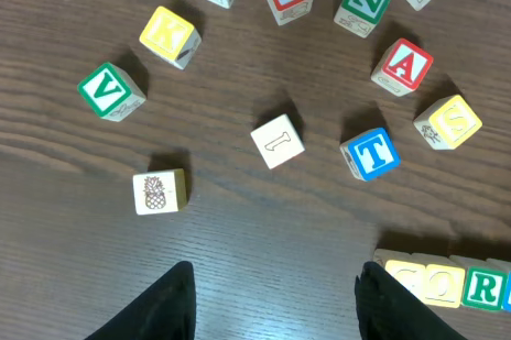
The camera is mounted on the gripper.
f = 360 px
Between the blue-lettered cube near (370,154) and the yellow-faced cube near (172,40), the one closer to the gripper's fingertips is the blue-lettered cube.
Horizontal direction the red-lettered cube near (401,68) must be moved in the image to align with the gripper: left.
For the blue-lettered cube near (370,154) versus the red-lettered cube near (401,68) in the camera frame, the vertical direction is down.
